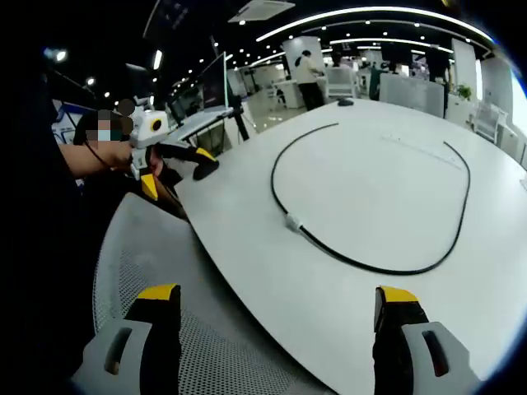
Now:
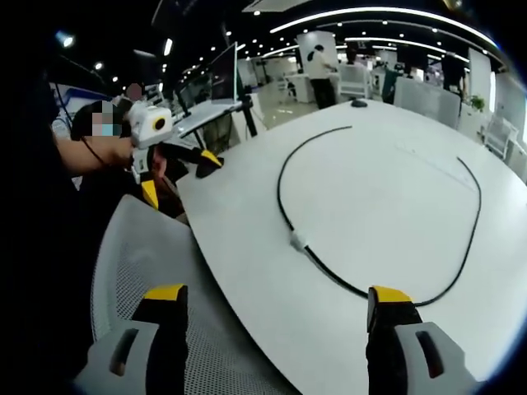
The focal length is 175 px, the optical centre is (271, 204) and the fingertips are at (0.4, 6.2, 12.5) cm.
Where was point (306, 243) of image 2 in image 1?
[300, 223]
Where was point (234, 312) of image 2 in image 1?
[238, 300]
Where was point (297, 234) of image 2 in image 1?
[291, 217]
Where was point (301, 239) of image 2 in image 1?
[296, 220]
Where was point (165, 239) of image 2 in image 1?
[166, 237]
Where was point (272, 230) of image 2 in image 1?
[268, 217]
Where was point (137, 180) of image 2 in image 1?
[136, 176]
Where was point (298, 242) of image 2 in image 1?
[293, 223]
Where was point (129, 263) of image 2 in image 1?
[131, 262]
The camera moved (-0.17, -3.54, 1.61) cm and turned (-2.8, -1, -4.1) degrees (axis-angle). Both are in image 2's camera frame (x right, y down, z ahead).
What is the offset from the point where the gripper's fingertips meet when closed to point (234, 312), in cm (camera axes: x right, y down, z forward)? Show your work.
In image 1: (238, 300)
Lens distortion: too large to triangulate
Depth ≈ 22.7 cm
Right of the camera ≈ -5.7 cm
Down from the camera ≈ 16.6 cm
Offset = (right, down, depth) − fingertips = (-5.7, 16.6, 22.7) − (0.4, 6.2, 12.5) = (-6.1, 10.4, 10.2) cm
If I closed now, would that point be between the fingertips? no
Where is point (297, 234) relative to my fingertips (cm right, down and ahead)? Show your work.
In image 1: (291, 217)
Lens distortion: small
Corrected for the turn = (291, 217) rotated by (2.8, 1, 4.1) degrees = (293, 210)
Parallax in y = 210 − 234 = -24 px
Pixels from centre = 210 − 204 = 6 px
Depth = (focal length × move down − pixels from centre × move ahead) / parallax = (175 × (-3.54) − 6 × 1.61) / (-24) = (-619.5 − 9.66) / (-24) = -629.16 / (-24) = 26.2 cm
Right of the camera ≈ 4.0 cm
Down from the camera ≈ 4.7 cm
Offset = (right, down, depth) − fingertips = (4.0, 4.7, 26.2) − (0.4, 6.2, 12.5) = (3.6, -1.5, 13.7) cm
If I closed now, would that point be between the fingertips? no
